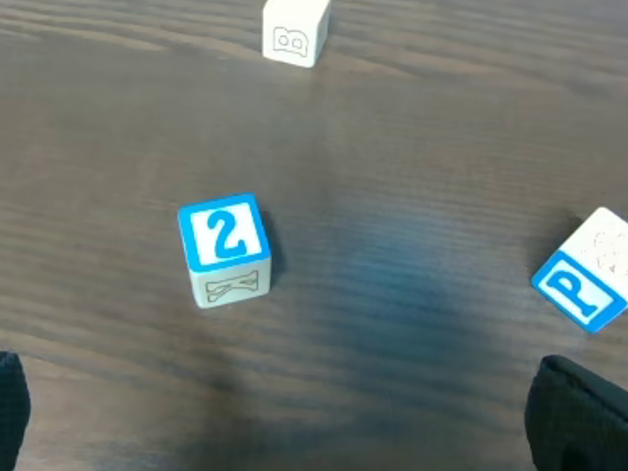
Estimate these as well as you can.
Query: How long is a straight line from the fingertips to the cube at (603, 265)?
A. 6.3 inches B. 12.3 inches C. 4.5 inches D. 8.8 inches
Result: A
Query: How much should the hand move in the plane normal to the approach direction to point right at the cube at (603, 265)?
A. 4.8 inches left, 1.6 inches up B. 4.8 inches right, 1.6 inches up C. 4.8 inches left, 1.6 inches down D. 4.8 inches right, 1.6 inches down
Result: D
